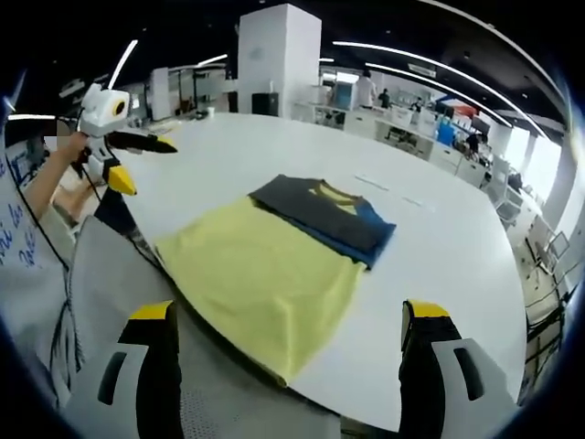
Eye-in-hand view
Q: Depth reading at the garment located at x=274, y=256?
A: ~333 mm
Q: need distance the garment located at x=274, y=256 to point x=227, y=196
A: ~232 mm
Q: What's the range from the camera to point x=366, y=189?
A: ~539 mm
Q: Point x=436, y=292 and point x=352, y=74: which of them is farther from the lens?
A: Point x=352, y=74
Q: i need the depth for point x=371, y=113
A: ~2164 mm
